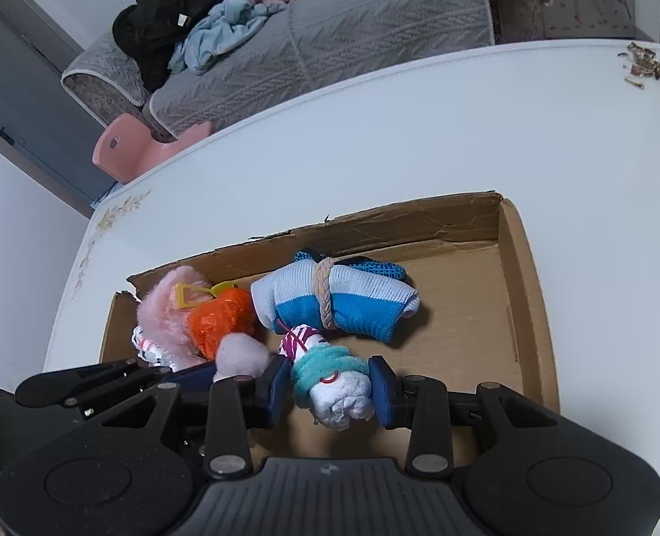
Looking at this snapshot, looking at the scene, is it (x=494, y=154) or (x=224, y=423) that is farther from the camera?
(x=494, y=154)

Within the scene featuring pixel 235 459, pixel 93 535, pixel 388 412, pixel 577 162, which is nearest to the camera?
pixel 93 535

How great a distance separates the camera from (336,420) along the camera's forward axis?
120 millimetres

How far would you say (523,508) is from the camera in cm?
3.8

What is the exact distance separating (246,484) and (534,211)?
0.718 ft

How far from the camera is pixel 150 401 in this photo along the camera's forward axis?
0.257ft

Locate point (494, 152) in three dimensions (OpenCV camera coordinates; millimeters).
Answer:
(127, -92, 234)

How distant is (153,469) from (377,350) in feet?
0.50

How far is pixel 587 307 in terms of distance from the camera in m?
0.14

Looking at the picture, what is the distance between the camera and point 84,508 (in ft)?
0.11

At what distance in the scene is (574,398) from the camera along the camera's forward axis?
5.06 inches

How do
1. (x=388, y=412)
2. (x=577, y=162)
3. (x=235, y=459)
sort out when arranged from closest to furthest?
(x=235, y=459) → (x=388, y=412) → (x=577, y=162)

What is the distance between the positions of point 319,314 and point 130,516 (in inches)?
5.89

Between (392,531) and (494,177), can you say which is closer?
(392,531)

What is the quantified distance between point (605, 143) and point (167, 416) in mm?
287

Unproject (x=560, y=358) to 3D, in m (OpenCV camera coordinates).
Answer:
(0.120, 0.045, 0.143)

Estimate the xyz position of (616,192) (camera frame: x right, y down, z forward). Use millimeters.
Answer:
(181, -52, 156)

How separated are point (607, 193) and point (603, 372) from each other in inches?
4.51

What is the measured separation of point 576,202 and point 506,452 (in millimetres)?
189

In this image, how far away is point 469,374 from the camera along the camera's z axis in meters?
0.16

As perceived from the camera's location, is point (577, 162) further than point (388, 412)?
Yes

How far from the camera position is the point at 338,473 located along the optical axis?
53mm

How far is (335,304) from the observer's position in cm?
17.6
